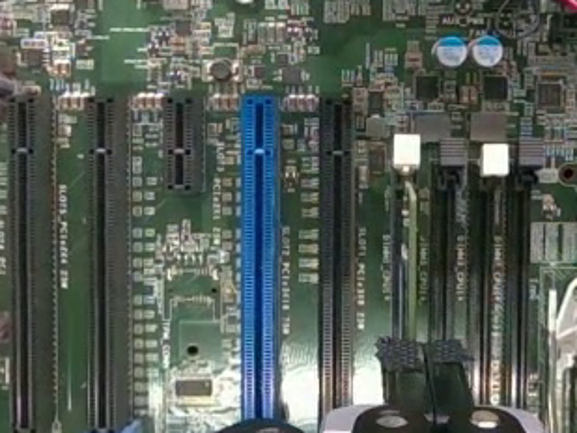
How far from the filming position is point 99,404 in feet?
0.705

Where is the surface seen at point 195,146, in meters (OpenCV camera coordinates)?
(-0.025, -0.019, 0.203)

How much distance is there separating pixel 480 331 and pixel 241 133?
0.085m

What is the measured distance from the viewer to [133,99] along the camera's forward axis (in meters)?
0.207

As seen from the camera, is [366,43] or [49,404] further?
[49,404]

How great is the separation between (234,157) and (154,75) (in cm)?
3.1

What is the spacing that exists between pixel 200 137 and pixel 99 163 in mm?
28

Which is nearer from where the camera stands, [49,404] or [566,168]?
[566,168]

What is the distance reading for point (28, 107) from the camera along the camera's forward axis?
0.201m

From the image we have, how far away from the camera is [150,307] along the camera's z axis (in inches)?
8.44

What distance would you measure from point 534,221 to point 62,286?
13.1 centimetres

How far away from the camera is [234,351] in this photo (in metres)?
0.213

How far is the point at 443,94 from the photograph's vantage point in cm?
19.6

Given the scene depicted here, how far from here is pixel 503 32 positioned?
0.629 ft

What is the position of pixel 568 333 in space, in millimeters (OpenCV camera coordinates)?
(77, 32, 199)

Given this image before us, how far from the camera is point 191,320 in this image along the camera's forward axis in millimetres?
213

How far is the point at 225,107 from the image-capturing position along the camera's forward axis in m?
0.204

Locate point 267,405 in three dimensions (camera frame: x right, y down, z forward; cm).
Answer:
(-0.5, 5.1, 20.9)

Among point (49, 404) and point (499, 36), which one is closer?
point (499, 36)

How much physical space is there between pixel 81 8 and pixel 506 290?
0.140 meters

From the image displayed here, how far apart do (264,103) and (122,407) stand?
92 mm
